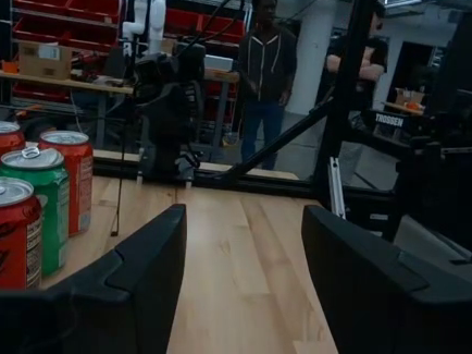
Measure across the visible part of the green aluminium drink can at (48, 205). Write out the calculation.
Physical size ~ 10.3 cm
Edges: (23, 150), (66, 243)
Apparent size = sqrt((66 - 23)**2 + (243 - 150)**2) = 102 px
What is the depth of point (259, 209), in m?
0.722
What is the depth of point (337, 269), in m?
0.083
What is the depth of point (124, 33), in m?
2.552
